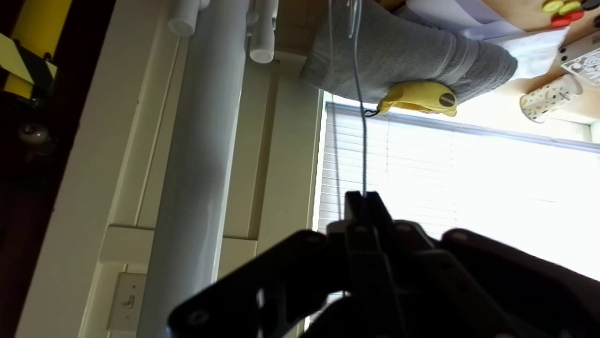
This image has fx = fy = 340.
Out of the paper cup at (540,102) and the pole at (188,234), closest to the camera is the pole.
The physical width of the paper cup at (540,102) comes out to 6.2 centimetres.
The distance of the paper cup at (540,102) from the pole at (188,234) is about 93.1 centimetres.
